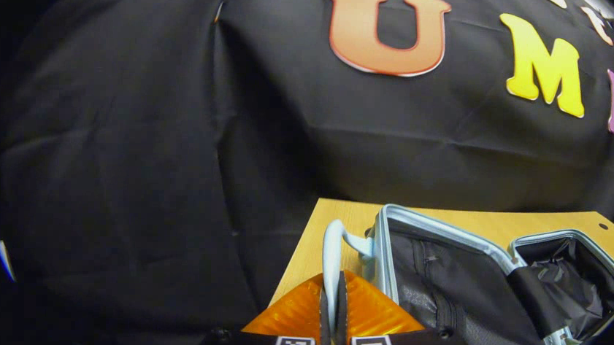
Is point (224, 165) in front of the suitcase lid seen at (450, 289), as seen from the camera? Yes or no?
No.
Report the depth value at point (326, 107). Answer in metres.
0.485
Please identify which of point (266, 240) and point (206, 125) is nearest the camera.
point (206, 125)
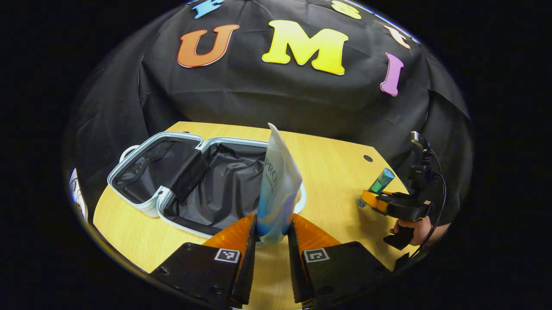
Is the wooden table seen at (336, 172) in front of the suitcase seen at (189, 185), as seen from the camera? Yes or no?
No.
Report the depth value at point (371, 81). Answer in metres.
0.415
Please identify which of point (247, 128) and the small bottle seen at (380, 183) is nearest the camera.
small bottle seen at (380, 183)
